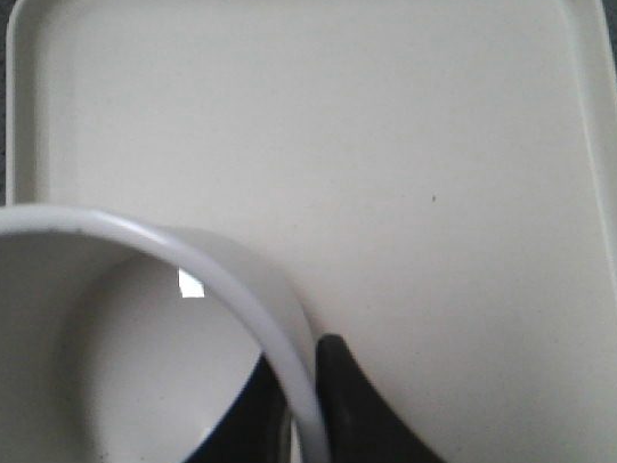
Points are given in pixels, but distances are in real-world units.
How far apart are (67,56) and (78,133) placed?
1.23 inches

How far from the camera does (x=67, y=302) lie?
0.17m

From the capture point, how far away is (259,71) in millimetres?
217

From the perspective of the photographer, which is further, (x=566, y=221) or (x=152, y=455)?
(x=566, y=221)

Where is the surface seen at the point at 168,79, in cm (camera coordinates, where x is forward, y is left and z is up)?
(21.4, 5.3, 5.8)

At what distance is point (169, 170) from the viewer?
207 mm

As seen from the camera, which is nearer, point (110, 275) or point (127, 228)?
point (127, 228)

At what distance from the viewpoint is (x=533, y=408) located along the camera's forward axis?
20.0 centimetres

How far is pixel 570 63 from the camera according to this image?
0.738 ft

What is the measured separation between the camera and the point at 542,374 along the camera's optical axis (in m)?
0.20

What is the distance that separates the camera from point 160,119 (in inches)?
8.28

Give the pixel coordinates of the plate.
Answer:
[417,153]

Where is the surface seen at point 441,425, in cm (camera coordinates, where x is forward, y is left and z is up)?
(19.8, -4.6, -6.8)

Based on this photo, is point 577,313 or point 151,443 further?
point 577,313

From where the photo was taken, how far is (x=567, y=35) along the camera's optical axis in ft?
0.74

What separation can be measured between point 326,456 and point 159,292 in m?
0.12

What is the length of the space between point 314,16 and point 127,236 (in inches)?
6.13

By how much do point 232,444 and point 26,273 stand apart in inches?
3.33
